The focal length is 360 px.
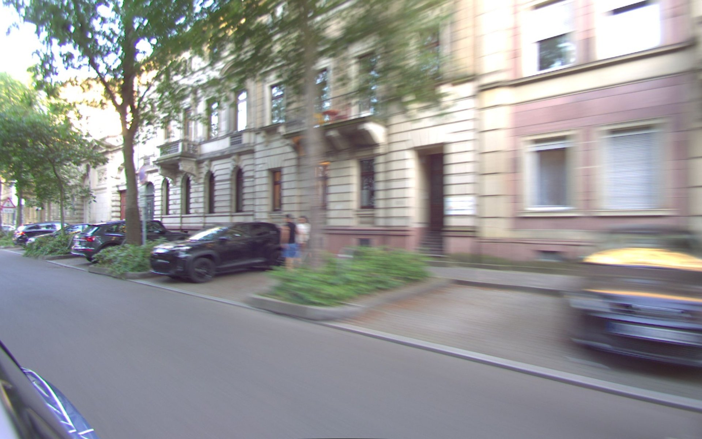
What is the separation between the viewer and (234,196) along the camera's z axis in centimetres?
1865

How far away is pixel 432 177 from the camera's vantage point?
1273 centimetres

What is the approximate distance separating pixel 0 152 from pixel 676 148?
24.2 m

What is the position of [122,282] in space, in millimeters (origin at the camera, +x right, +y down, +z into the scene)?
(-6165, 1738, 10090)

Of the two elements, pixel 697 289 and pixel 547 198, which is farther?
pixel 547 198

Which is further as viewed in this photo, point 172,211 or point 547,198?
point 172,211

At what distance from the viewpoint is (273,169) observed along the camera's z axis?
1628 centimetres

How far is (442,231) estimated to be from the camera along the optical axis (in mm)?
12313

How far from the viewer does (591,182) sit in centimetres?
891

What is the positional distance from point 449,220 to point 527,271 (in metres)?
2.52

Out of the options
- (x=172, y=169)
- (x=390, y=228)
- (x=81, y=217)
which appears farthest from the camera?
(x=81, y=217)

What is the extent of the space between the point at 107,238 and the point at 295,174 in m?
7.50

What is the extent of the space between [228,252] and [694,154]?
1112 cm

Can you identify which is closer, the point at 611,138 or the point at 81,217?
the point at 611,138

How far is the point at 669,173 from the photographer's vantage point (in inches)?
315

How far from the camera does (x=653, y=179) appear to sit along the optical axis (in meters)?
8.27

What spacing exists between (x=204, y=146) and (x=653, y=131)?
62.1 feet

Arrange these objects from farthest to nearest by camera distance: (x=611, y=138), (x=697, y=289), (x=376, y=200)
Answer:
(x=376, y=200)
(x=611, y=138)
(x=697, y=289)

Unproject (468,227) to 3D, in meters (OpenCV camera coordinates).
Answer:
(3.59, 0.26, 10.64)

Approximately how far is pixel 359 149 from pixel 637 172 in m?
8.08

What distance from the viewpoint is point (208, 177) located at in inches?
795

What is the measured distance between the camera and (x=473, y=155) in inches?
418

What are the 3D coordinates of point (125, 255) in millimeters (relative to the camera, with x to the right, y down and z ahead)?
(-7177, 1166, 11904)
